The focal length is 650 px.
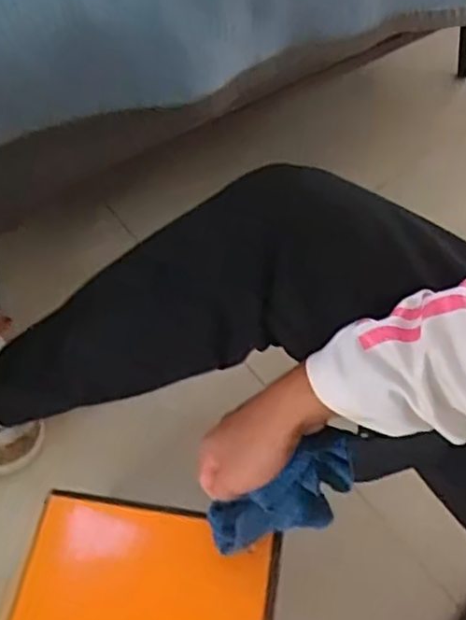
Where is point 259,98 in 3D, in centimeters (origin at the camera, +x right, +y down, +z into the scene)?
(3.6, -28.8, 87.1)

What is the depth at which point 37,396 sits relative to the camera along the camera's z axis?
2.242ft

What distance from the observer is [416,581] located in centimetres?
74.1

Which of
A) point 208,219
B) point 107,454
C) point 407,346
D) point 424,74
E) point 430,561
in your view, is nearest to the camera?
point 407,346

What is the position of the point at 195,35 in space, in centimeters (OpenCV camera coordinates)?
(-3.9, -28.6, 66.3)

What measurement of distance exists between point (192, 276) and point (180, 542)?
23.8cm

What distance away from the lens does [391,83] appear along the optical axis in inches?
49.10

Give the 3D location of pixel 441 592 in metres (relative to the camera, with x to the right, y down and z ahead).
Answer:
(0.229, 0.308, 0.737)

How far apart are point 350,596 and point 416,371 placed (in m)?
0.407

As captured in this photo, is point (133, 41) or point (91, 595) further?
point (133, 41)

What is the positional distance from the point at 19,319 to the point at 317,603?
0.529 metres

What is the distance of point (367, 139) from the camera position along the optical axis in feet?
4.612

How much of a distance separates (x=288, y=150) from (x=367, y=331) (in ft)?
3.340

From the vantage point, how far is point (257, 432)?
465mm

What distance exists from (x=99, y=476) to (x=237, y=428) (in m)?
0.538

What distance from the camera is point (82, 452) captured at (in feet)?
3.155

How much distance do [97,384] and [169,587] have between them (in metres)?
0.229

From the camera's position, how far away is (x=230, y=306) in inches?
24.94

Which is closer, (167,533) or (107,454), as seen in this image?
(167,533)

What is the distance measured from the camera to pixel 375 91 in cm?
126.2

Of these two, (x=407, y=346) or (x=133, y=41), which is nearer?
(x=407, y=346)

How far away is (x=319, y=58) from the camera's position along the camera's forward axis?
843mm

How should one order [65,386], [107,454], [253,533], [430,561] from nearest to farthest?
[253,533] < [65,386] < [430,561] < [107,454]
